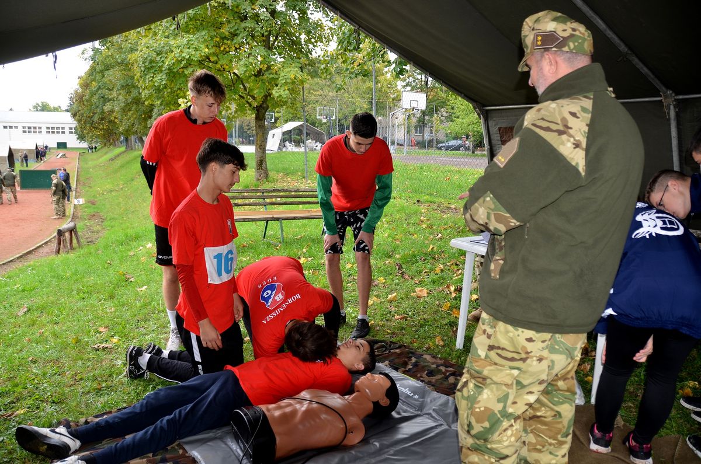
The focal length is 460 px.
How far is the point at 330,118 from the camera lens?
84.3 ft

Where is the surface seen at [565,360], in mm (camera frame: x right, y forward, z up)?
(887, 1894, -530)

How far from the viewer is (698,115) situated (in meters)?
4.12

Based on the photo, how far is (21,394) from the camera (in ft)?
11.8

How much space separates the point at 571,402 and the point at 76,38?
13.4 feet

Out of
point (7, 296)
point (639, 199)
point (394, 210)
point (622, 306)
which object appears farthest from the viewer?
point (394, 210)

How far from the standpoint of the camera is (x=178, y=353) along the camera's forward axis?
362 cm

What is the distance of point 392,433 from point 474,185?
6.11 feet

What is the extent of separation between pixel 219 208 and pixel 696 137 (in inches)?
115

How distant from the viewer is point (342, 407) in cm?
276

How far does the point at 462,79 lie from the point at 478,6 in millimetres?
1965

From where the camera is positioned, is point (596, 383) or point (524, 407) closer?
point (524, 407)

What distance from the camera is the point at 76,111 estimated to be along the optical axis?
4797 centimetres

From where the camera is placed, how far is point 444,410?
126 inches

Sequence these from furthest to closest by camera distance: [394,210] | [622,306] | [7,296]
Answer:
[394,210] → [7,296] → [622,306]

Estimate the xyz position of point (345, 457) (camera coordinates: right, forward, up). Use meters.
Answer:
(-0.03, 2.64, -1.30)

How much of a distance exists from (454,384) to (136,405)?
7.37 ft

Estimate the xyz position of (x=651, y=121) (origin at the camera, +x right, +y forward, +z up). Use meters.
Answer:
(2.98, 4.54, 1.10)

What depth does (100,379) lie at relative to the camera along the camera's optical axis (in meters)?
3.81

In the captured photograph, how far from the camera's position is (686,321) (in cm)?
232

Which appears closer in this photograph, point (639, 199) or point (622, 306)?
point (622, 306)

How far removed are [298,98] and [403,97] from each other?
5571 mm

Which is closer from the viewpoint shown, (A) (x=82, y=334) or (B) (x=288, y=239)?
(A) (x=82, y=334)
